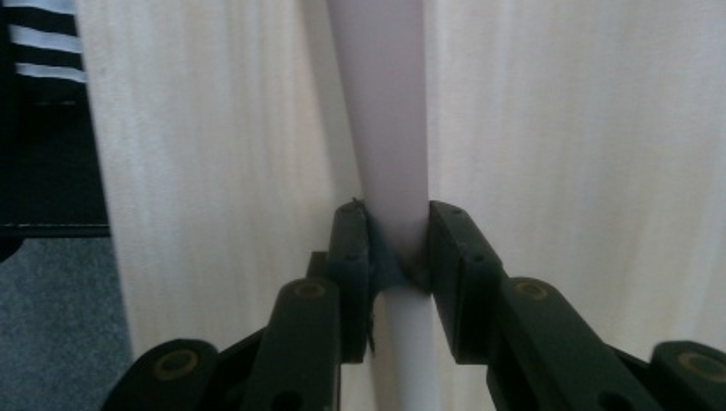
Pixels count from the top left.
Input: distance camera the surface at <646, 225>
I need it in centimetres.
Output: I'd say 13.7 centimetres.
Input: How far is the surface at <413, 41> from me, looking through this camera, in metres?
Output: It's about 0.083 metres away.
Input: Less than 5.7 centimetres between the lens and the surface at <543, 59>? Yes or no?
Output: No.
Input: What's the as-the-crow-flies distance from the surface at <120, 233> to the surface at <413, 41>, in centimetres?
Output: The distance is about 10.0 centimetres.
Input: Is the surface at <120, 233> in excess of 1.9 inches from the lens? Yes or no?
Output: Yes.
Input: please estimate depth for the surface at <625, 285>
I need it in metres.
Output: Around 0.143 metres.
